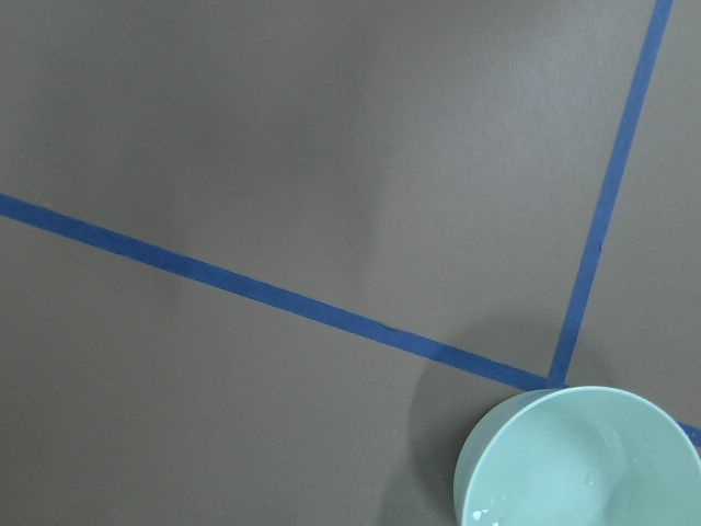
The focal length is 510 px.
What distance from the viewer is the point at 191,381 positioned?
0.815 feet

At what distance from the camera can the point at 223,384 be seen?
25.0cm

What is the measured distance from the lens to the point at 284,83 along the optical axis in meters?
0.258

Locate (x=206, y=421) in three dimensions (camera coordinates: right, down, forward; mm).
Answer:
(-70, 76, 249)

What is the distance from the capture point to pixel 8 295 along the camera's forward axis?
0.240 metres

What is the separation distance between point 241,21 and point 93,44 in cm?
7.3

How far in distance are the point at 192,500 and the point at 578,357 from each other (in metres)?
0.212

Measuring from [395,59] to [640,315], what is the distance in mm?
191

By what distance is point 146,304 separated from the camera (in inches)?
9.73

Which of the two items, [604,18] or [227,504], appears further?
[604,18]

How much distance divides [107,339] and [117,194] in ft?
0.230

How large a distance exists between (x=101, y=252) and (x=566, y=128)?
0.818 feet

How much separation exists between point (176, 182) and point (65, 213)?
0.178 ft

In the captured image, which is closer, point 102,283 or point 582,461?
point 102,283

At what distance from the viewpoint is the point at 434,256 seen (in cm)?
26.5

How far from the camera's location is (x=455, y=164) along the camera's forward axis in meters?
0.268

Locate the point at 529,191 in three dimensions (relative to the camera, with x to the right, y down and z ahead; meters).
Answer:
(0.096, -0.040, 0.273)

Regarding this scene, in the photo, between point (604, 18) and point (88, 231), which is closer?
point (88, 231)

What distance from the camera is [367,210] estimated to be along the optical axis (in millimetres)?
262

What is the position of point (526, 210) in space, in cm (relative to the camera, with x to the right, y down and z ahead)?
(9.4, -2.9, 27.2)

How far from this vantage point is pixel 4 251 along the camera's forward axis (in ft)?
0.788
